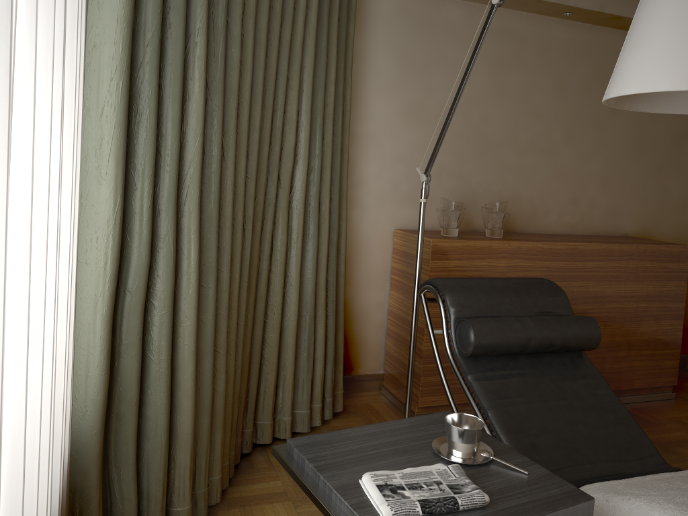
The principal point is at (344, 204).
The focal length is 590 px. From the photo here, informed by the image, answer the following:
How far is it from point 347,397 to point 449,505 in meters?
2.00

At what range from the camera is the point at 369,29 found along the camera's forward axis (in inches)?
121

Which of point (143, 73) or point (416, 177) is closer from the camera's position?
point (143, 73)

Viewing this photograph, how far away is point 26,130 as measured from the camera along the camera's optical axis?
2.33 feet

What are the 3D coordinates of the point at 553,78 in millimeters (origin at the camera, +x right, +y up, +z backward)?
(1239, 741, -3501)

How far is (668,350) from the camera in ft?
11.1

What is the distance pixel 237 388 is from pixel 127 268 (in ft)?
2.57

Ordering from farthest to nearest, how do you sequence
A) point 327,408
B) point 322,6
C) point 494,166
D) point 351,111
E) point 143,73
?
point 494,166
point 351,111
point 327,408
point 322,6
point 143,73

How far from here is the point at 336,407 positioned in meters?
2.88

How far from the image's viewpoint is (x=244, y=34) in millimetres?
2030

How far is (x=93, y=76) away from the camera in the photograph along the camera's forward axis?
1.52 metres

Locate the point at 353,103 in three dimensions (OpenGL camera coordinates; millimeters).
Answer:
(51, 527, -3080)

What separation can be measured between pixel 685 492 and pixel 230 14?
6.05 feet

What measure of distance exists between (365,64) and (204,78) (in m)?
1.44

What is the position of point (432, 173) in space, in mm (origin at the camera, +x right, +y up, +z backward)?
(487, 174, -3270)

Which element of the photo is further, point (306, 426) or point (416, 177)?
point (416, 177)

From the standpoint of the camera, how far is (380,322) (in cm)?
323

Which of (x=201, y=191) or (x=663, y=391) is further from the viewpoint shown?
(x=663, y=391)

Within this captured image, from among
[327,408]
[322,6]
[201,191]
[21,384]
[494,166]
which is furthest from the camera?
[494,166]

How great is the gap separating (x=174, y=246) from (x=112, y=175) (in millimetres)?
298

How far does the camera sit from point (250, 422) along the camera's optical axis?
7.92ft

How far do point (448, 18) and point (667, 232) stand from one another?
2078 mm

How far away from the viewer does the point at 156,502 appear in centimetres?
175
